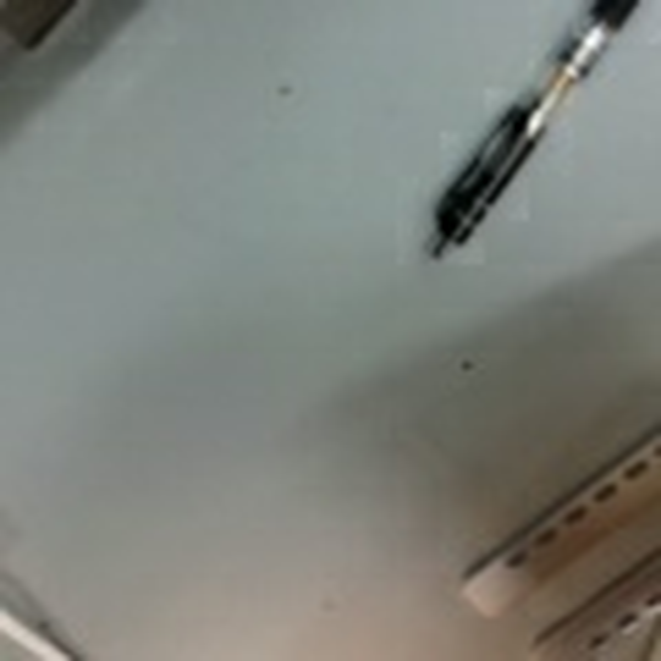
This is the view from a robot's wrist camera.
Give the depth of the spot at 641,448 relative to the camera. Use centimetres. Just the number. 33.5
Give me the range from the camera to the spot at 625,327. Use centimetres. Just the number. 32.0
Tell me how far into the scene the spot at 256,586 sits, measured from the camera. Use centimetres. Just the number. 35.7
which one is more distant the spot at 173,614 or the spot at 206,283 spot at 173,614
Estimate depth: the spot at 30,575. Use centimetres. Just the number. 35.4
Find the depth of the spot at 399,349. Use centimetres. Just the number. 32.3
What is the Euclidean distance between the spot at 30,575 and the spot at 206,283? Use centimetres. Just the number. 14.9
